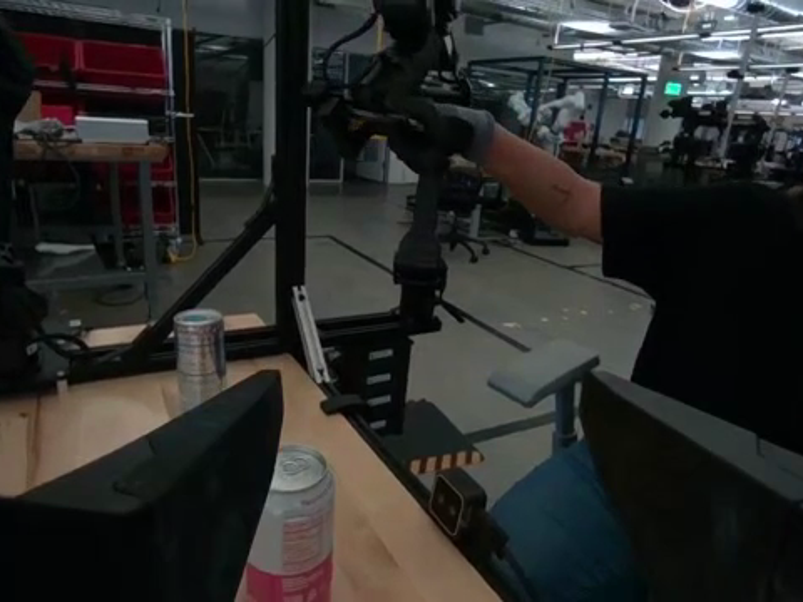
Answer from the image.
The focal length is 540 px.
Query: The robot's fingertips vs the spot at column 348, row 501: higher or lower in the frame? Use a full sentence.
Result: In the frame, the robot's fingertips appear higher than the spot at column 348, row 501.
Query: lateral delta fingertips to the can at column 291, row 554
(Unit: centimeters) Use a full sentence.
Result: Measured sideways from the fingers, the position of the can at column 291, row 554 is 7.9 centimeters to the left.
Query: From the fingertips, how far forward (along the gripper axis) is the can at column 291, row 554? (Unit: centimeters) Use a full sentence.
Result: Counting only the direction the gripper points, the can at column 291, row 554 is ahead of the jaw tips by 18.8 centimeters.
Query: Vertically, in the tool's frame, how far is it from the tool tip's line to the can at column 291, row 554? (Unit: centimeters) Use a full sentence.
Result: In the wrist camera image, the vertical offset of the can at column 291, row 554 from the gripper's pointing line is 22.6 centimeters down.
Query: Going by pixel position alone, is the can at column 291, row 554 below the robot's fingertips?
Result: Yes.
